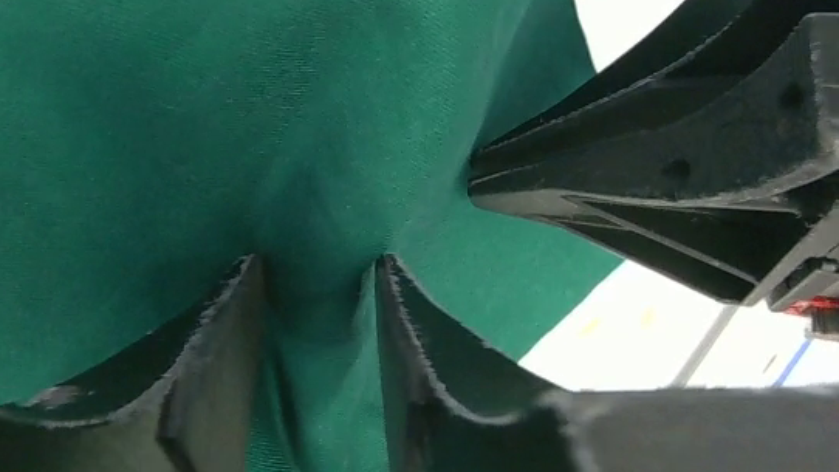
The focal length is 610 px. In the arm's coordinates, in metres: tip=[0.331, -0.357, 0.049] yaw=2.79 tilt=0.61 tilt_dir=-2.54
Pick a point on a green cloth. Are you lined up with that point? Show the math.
Green cloth: at (177, 28)
Going straight down, the gripper lands at: (320, 257)
Offset right in the image ~ -0.029 m
Offset up in the image ~ 0.056 m
Image right, in the arm's axes = (cos(yaw), sin(yaw)) = (cos(2.79), sin(2.79)) = (-0.939, 0.344)
Image up, in the arm's axes = (-sin(yaw), cos(yaw)) = (-0.344, -0.939)
Move = offset right * image right + offset up * image up = -0.029 * (-0.939, 0.344) + 0.056 * (-0.344, -0.939) = (0.008, -0.063) m
Goal = tip + move = (0.331, -0.357) + (0.008, -0.063) = (0.339, -0.420) m
Distance to move = sqrt(0.008**2 + (-0.063)**2) = 0.064 m
Lined up (within 0.02 m)? 0.064 >= 0.02, so no
